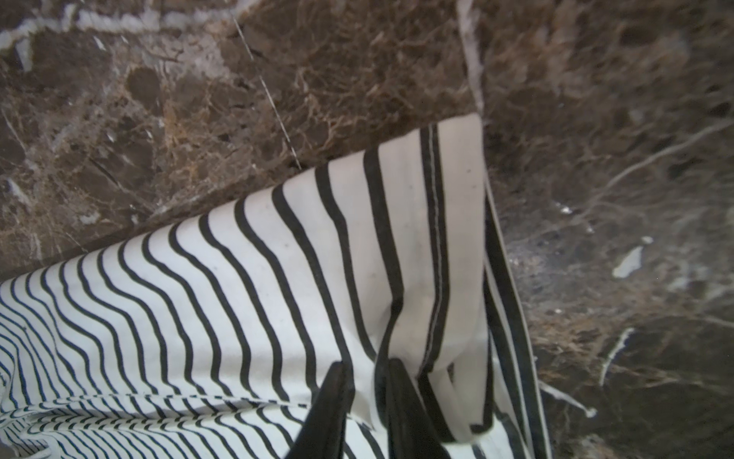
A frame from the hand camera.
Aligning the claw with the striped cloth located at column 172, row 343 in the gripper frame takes 0.108 m left and 0.029 m down.
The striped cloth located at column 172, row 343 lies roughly 0.118 m from the fingertips.
